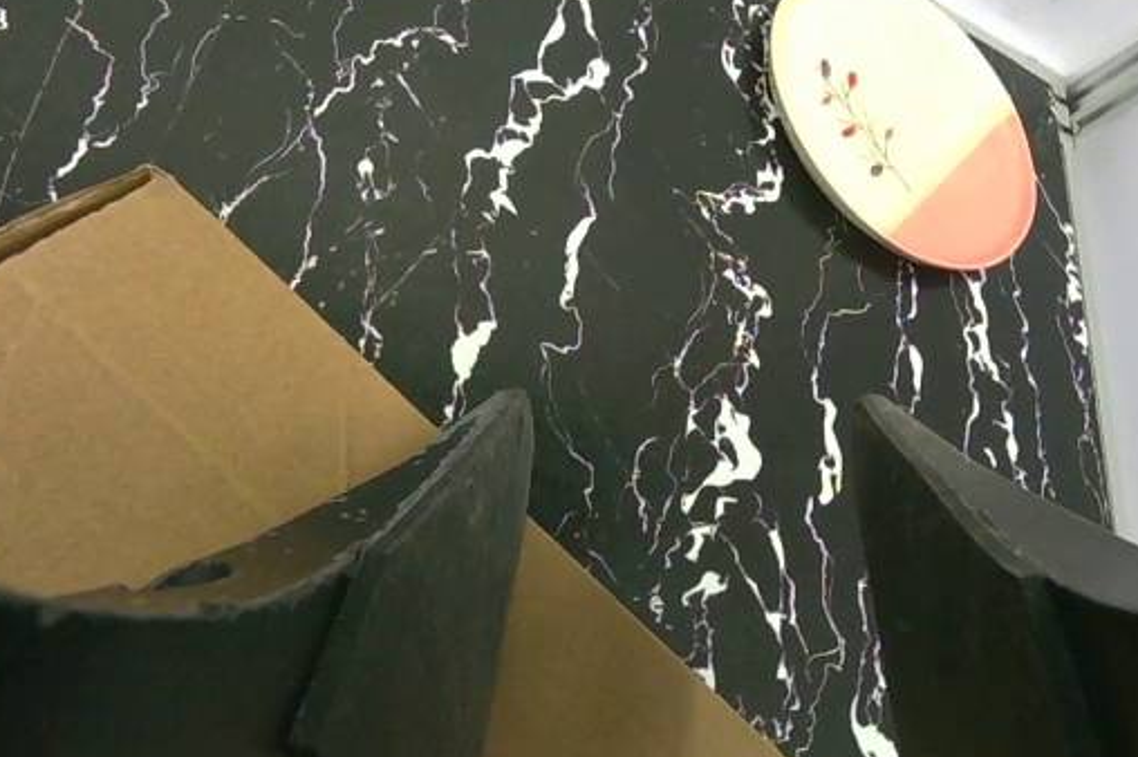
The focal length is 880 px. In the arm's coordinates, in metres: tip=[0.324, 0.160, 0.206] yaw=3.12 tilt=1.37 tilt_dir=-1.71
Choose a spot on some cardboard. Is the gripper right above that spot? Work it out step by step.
Cardboard: pixel (166, 408)
Spot straight below the gripper: (426, 584)
Offset right in the picture ~ -0.077 m
Offset up in the picture ~ -0.008 m (measured parallel to the ground, though from here the point appears above the landing spot)
Picture right, in the arm's axes = (cos(yaw), sin(yaw)) = (cos(3.12), sin(3.12)) = (-1.000, 0.022)
Picture up, in the arm's axes = (-sin(yaw), cos(yaw)) = (-0.022, -1.000)
Move = offset right * picture right + offset up * picture up = -0.077 * (-1.000, 0.022) + (-0.008) * (-0.022, -1.000) = (0.077, 0.006) m
New position = tip + move = (0.324, 0.160) + (0.077, 0.006) = (0.401, 0.166) m
Distance to move = sqrt(0.077**2 + 0.006**2) = 0.077 m
Lined up (within 0.02 m)? 0.077 >= 0.02, so no
